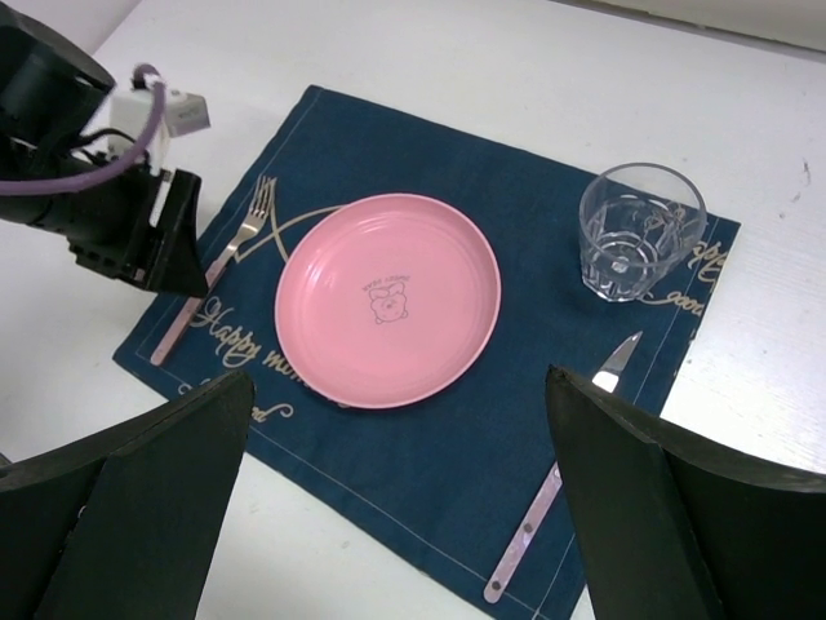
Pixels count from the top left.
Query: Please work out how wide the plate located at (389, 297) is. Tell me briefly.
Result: Close to 19.8 centimeters.
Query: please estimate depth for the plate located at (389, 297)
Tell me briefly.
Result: It's roughly 46.1 centimeters from the lens.
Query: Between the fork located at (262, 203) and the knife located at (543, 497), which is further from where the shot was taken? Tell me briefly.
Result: The fork.
